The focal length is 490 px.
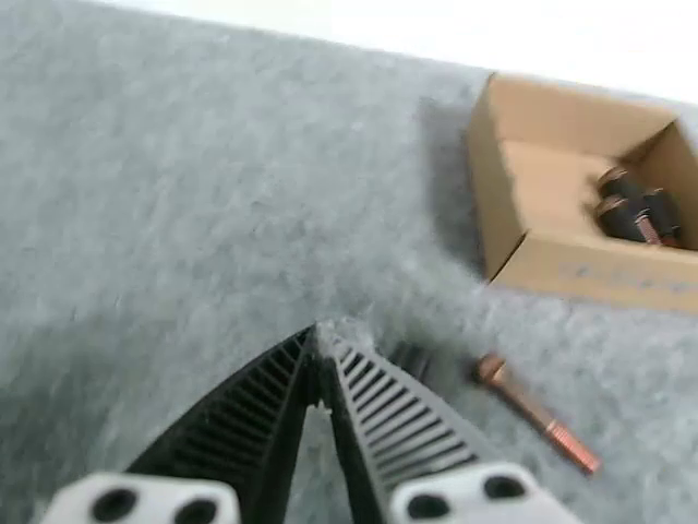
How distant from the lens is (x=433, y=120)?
1.293ft

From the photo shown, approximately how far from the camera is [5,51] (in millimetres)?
352

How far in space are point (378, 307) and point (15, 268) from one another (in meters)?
0.19

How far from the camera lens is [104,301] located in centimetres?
25.0

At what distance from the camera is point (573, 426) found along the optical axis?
255 millimetres

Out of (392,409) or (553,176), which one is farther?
(553,176)

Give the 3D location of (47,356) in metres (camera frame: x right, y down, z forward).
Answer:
(-0.140, 0.044, 0.229)

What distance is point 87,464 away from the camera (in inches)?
8.09

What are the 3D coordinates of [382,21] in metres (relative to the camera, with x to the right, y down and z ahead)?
(0.029, -0.207, 0.426)

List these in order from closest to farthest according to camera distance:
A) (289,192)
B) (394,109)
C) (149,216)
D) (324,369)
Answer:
(324,369) < (149,216) < (289,192) < (394,109)

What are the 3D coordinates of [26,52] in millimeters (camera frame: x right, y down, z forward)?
(-233, -150, 355)

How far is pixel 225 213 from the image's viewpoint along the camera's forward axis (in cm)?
29.9

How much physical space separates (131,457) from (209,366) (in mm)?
51

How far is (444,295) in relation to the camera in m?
0.29

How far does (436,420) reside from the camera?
0.09 meters

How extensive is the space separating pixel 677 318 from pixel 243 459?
1.062ft

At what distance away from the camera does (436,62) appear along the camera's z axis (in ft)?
1.48

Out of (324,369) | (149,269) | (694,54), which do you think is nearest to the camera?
(324,369)

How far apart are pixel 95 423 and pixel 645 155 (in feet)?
1.39

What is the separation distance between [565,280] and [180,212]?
0.23m

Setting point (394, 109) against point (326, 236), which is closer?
point (326, 236)

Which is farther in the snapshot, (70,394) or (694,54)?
(694,54)

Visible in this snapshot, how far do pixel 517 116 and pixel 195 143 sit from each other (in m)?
0.24
